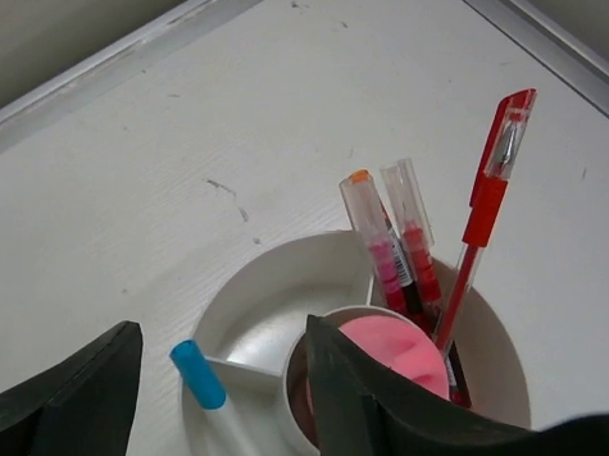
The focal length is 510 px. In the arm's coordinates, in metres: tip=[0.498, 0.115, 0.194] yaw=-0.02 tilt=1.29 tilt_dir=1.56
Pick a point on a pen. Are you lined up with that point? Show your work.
Pen: at (513, 113)
Spot straight below the gripper: (239, 385)
Error right in the picture ≈ 0.115 m
Error up in the picture ≈ 0.094 m
Picture right, in the arm's axes = (cos(yaw), sin(yaw)) = (cos(-0.02), sin(-0.02)) = (1.000, -0.020)
Picture up, in the arm's axes = (-sin(yaw), cos(yaw)) = (0.020, 1.000)
Move = error right * picture right + error up * picture up = 0.115 * (1.000, -0.020) + 0.094 * (0.020, 1.000) = (0.117, 0.092) m
New position = tip + move = (0.498, 0.115) + (0.117, 0.092) = (0.615, 0.207) m
Distance to move = sqrt(0.117^2 + 0.092^2) = 0.149 m
Lined up (within 0.02 m)? 0.149 >= 0.02, so no
